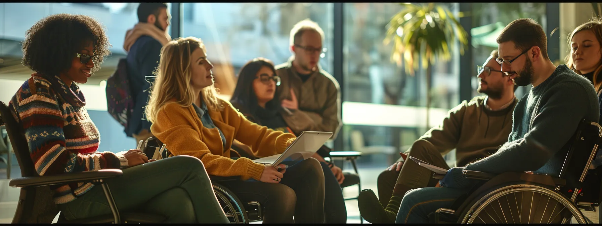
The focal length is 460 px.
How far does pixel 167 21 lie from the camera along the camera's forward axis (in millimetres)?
3338

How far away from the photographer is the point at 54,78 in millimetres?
1692

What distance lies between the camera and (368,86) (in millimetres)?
5391

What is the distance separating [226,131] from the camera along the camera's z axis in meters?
2.42

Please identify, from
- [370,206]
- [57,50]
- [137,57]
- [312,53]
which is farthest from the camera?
[312,53]

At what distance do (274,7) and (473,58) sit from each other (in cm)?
247

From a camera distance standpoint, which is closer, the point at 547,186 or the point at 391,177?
the point at 547,186

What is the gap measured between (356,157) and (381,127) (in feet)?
8.70

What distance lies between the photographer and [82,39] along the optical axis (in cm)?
174

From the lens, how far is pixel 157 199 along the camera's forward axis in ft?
5.78

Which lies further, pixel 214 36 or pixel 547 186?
pixel 214 36

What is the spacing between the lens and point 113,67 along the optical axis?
3.70 meters

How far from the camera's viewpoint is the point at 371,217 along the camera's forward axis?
6.62 feet

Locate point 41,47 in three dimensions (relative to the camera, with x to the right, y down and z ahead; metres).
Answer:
(-0.93, -0.23, 1.67)

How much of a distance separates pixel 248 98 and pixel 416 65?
2.63 m

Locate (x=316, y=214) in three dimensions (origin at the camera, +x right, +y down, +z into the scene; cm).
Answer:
(7, 49, 222)

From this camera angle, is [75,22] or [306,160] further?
[306,160]

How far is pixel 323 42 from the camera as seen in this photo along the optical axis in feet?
12.3

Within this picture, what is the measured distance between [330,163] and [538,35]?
4.56ft

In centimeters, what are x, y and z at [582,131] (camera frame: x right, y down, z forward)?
(104, 7, 172)

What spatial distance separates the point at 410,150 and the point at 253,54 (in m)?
2.56

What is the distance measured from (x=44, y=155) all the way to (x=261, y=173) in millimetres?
846

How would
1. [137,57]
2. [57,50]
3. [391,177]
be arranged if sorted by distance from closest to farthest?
[57,50] < [391,177] < [137,57]
